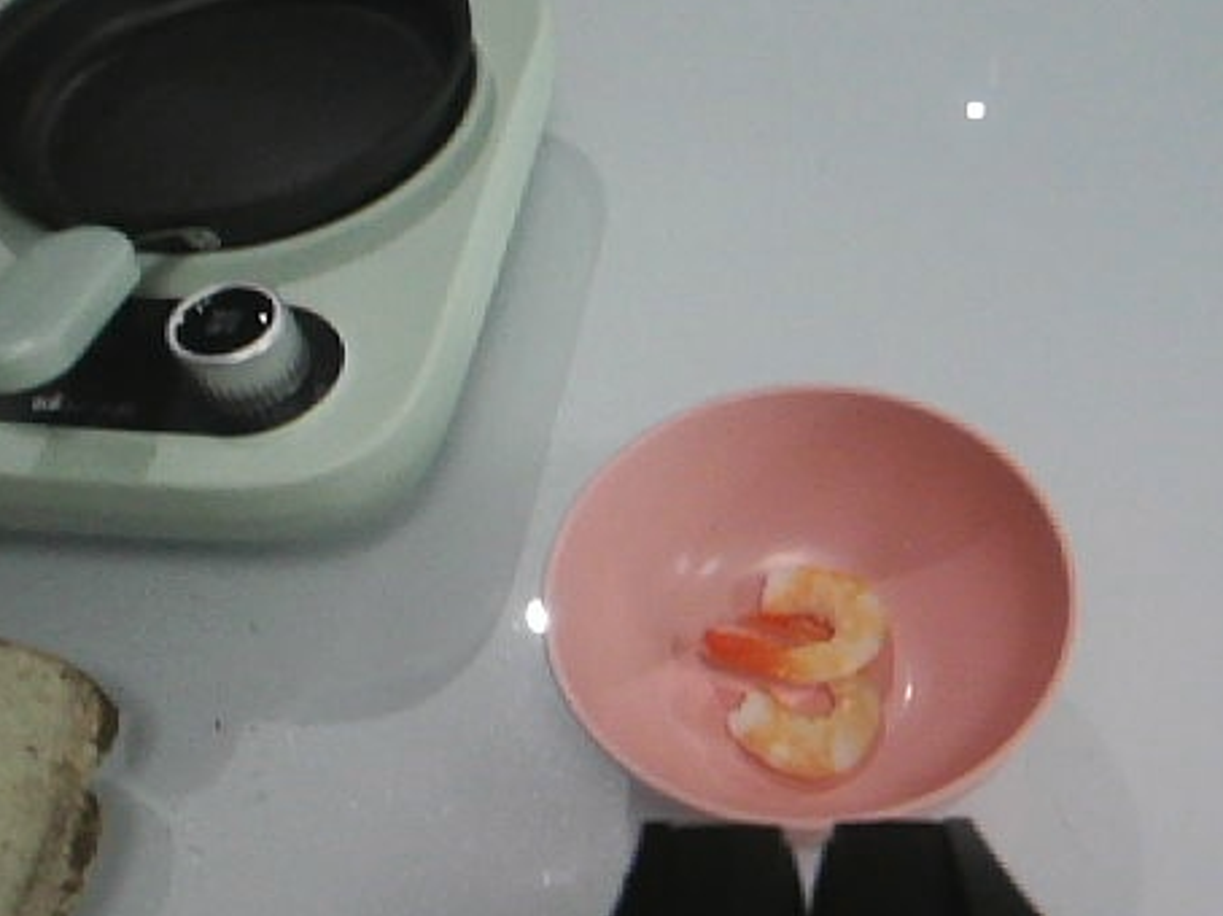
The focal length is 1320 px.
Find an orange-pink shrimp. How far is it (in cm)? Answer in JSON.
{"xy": [820, 629], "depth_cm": 37.7}
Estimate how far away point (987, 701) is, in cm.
34.8
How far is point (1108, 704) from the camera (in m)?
0.377
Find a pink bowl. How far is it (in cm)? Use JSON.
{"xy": [874, 486], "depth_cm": 38.1}
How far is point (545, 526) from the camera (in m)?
0.419
